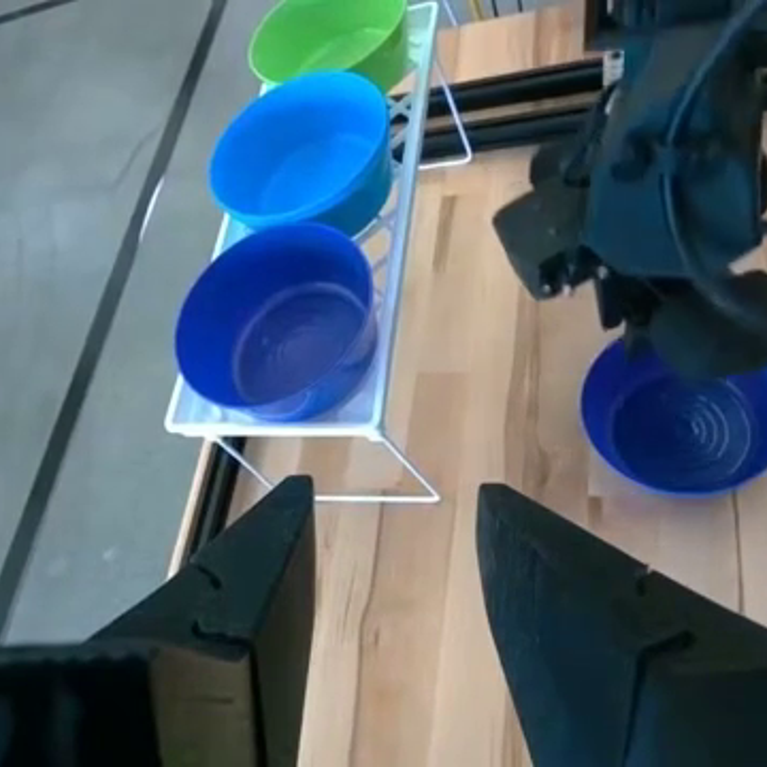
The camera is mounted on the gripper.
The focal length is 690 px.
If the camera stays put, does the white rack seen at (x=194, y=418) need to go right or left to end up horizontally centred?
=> right
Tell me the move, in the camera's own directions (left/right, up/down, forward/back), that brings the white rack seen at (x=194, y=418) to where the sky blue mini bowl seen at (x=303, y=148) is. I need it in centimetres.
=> right by 6.1 / up by 18.3 / forward by 6.5
